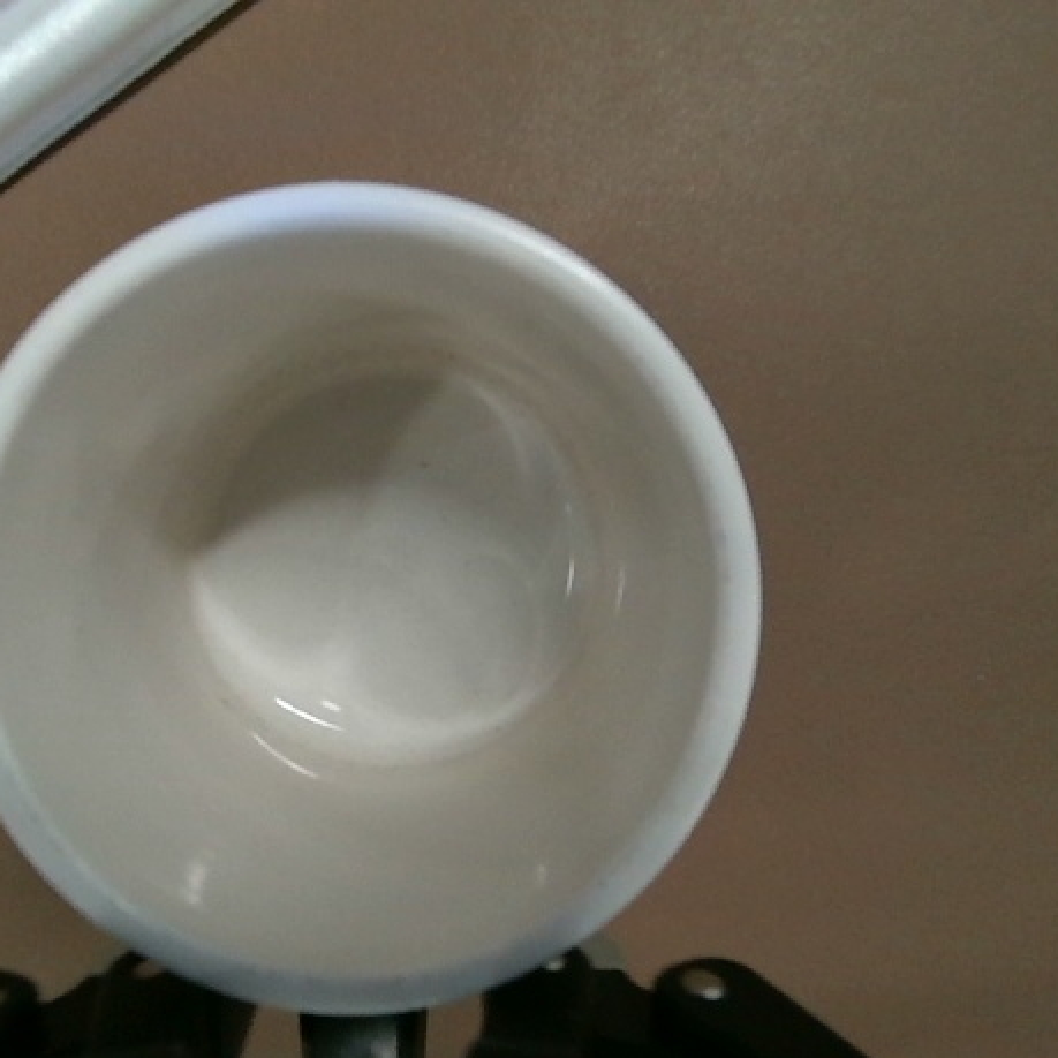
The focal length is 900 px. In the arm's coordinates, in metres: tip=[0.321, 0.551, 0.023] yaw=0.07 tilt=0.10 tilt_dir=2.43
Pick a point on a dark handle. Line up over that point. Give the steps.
Dark handle: at (369, 1052)
Going straight down, the gripper lands at: (370, 881)
Offset right in the image ≈ 0.007 m
Offset up in the image ≈ 0.002 m
Image right, in the arm's axes = (cos(yaw), sin(yaw)) = (cos(0.07), sin(0.07)) = (0.998, 0.070)
Image up, in the arm's axes = (-sin(yaw), cos(yaw)) = (-0.070, 0.998)
Move = offset right × image right + offset up × image up = 0.007 × (0.998, 0.070) + 0.002 × (-0.070, 0.998) = (0.007, 0.002) m
New position = tip + move = (0.321, 0.551) + (0.007, 0.002) = (0.328, 0.553) m
Length of the move = √(0.007² + 0.002²) = 0.007 m
Lined up to begin with (within 0.02 m)? 0.007 < 0.02, so yes
